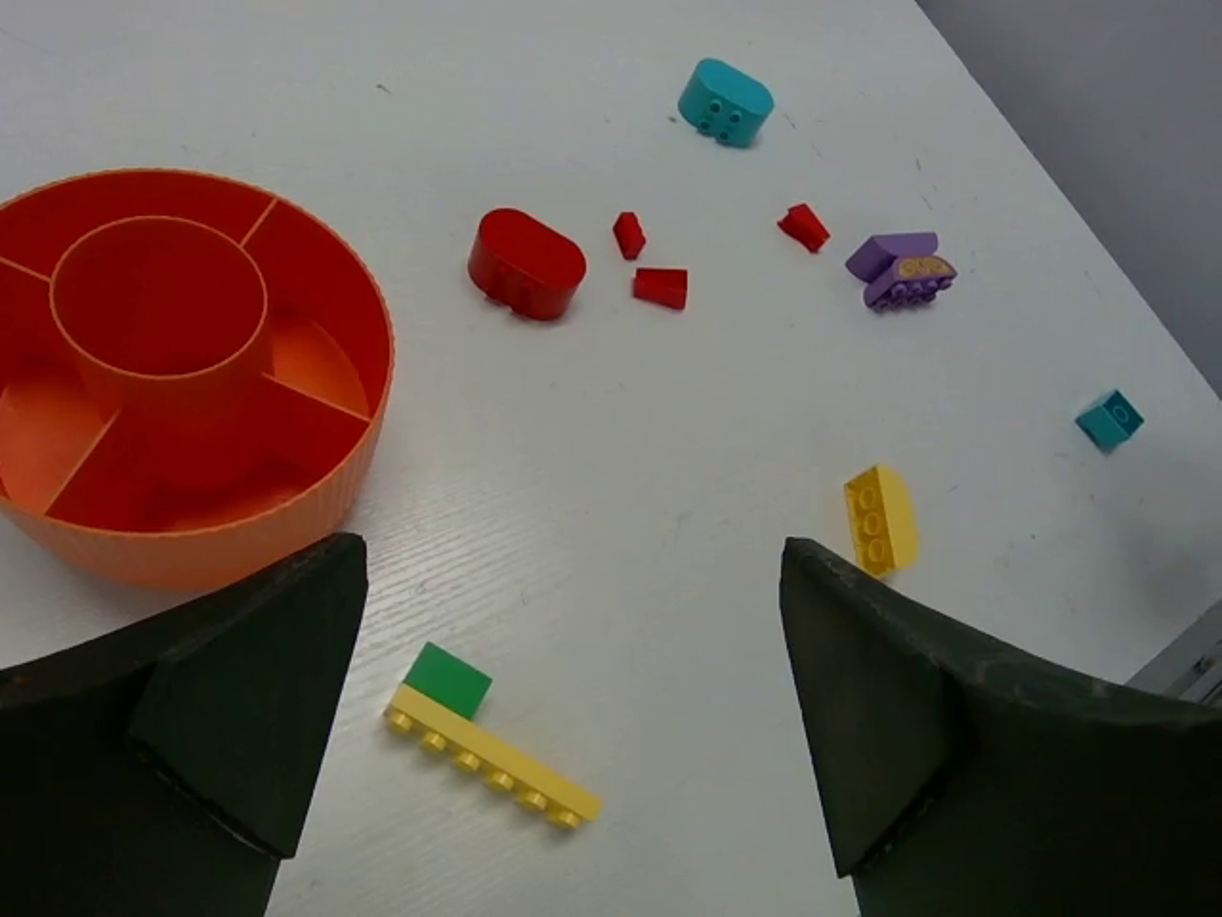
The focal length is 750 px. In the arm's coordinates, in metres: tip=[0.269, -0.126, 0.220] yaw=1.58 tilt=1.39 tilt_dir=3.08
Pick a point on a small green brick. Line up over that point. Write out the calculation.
Small green brick: at (440, 673)
Spot straight below the gripper: (429, 705)
Error right in the image ~ 0.003 m
Error up in the image ~ 0.013 m
Image right, in the arm's axes = (cos(yaw), sin(yaw)) = (cos(1.58), sin(1.58)) = (-0.009, 1.000)
Image up, in the arm's axes = (-sin(yaw), cos(yaw)) = (-1.000, -0.009)
Move = error right * image right + error up * image up = 0.003 * (-0.009, 1.000) + 0.013 * (-1.000, -0.009) = (-0.013, 0.003) m
Goal = tip + move = (0.269, -0.126) + (-0.013, 0.003) = (0.256, -0.123) m
Distance to move = sqrt((-0.013)**2 + 0.003**2) = 0.013 m
Lined up before the move (within 0.02 m)? 0.013 < 0.02, so yes
